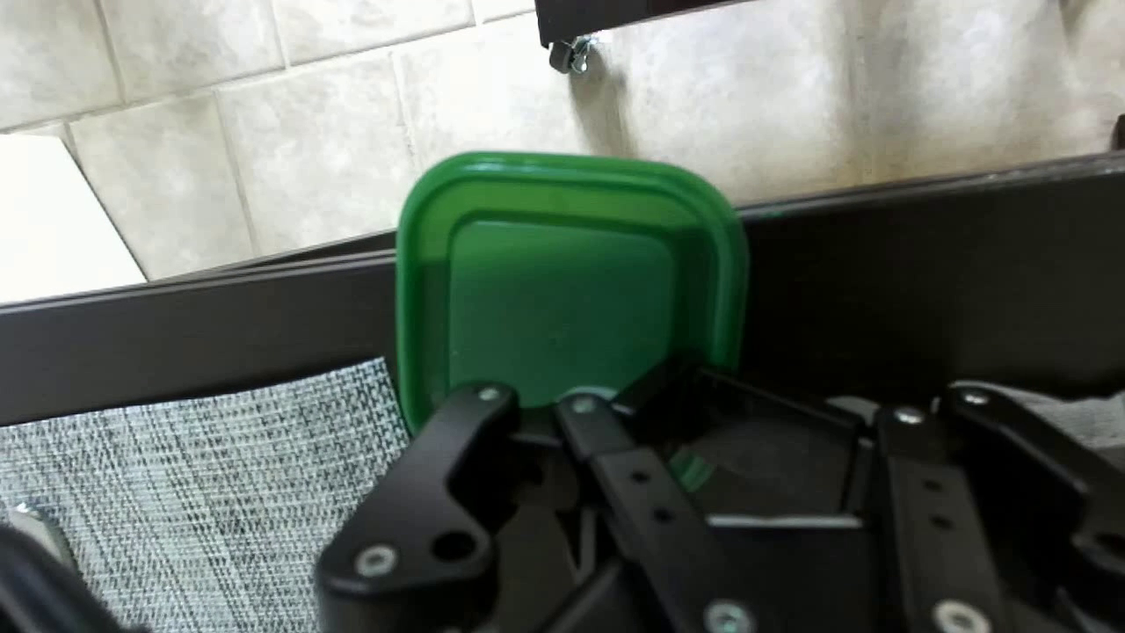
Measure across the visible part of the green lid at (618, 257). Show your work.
Physical size ≈ 8.5 cm
Edge pixels: (397, 302), (745, 232)
Apparent size = √((745 - 397)² + (302 - 232)²) = 355 px
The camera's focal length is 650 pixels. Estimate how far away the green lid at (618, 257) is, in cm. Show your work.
Distance = focal length · physical size / apparent size = 650 · 8.5 / 355 = 15.6 cm
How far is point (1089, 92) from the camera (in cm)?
72.7
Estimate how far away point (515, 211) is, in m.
0.151
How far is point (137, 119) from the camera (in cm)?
104.5
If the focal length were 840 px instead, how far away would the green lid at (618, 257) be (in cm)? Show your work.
Distance = focal length · physical size / apparent size = 840 · 8.5 / 355 = 20.1 cm
